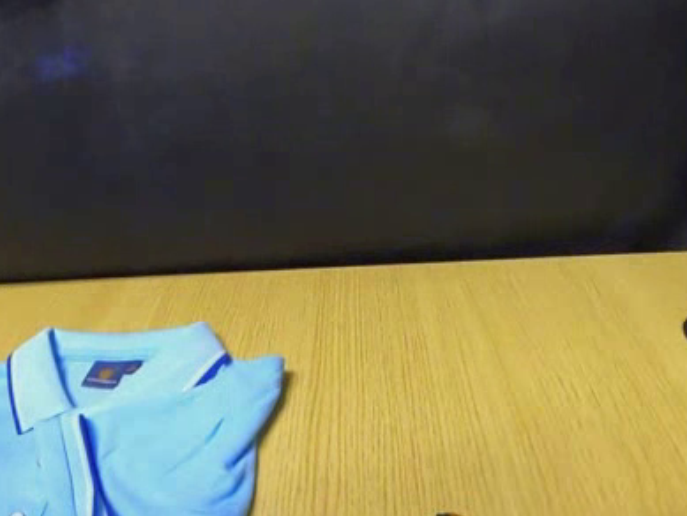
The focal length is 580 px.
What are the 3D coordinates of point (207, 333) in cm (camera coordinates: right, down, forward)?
(-9.6, 6.0, 39.0)

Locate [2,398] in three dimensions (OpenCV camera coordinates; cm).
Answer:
(-23.5, 10.8, 32.9)

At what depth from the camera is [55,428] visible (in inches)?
11.61

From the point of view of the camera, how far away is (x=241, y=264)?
493mm

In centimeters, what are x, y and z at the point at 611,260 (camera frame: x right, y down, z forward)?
(25.0, -0.1, 48.4)

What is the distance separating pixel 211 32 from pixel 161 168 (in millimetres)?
132

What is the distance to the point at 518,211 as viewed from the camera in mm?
484

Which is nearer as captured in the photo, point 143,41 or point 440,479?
point 440,479

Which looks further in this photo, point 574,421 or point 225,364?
point 225,364

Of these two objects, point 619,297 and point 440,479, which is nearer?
point 440,479

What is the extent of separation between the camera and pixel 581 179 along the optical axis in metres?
0.471

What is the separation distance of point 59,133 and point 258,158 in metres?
0.167

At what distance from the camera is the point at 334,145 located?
0.437 m

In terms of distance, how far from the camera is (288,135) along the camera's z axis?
1.405ft

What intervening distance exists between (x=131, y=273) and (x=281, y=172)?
6.97 inches

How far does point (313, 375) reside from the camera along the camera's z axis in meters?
0.363

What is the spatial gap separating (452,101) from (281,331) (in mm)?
240

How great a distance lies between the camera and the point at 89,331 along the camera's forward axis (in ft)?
1.371

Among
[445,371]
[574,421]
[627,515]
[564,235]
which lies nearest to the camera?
[627,515]

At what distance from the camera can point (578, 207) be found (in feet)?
1.599

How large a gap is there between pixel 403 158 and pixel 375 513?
30.3cm

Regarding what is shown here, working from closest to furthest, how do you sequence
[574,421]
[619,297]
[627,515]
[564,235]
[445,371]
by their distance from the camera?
[627,515] → [574,421] → [445,371] → [619,297] → [564,235]

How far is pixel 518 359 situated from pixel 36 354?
1.134ft
